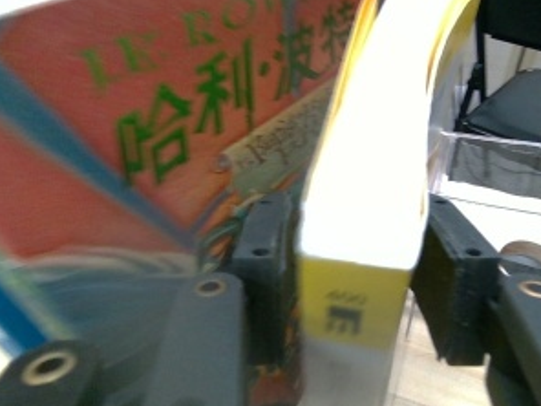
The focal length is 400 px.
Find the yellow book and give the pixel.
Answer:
(364, 191)

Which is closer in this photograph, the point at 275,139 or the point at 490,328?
the point at 490,328

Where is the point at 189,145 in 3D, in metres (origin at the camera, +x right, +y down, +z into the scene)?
(-0.023, -0.016, 0.115)

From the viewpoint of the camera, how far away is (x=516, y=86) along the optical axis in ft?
3.24

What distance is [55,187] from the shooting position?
0.296ft

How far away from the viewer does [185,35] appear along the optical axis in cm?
10.2

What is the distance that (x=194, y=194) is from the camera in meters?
0.12

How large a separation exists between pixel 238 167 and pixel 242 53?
3.6cm

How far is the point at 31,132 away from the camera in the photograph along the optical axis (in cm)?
8.3

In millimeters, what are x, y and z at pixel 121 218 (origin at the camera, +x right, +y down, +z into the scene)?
(-37, 4, 105)

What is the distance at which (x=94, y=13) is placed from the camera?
8.5cm

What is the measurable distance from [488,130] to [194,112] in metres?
0.93

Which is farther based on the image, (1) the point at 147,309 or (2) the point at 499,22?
(2) the point at 499,22

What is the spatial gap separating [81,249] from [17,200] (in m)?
0.02

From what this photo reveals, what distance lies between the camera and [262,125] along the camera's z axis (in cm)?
13.7

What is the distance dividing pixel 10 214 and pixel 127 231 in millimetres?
27

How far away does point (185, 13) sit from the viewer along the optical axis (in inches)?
3.94
